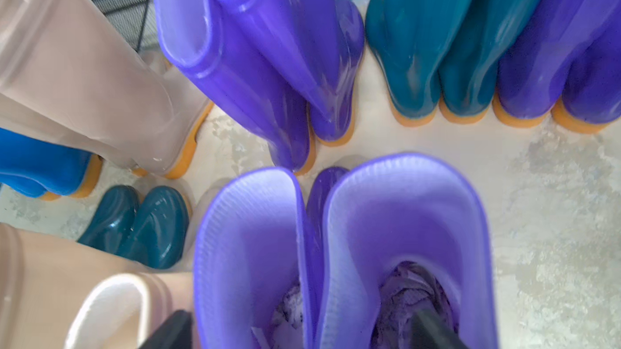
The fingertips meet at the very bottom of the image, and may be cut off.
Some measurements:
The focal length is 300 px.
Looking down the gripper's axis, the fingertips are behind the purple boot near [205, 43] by 5.2 in.
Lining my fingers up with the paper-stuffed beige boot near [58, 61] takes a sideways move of 9.9 in to the left.
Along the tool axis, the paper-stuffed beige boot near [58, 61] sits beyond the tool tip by 9.8 in.
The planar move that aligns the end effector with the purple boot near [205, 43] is 2.4 in to the left and 2.7 in up.
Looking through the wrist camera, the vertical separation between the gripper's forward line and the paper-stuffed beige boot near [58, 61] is 1.5 in up.
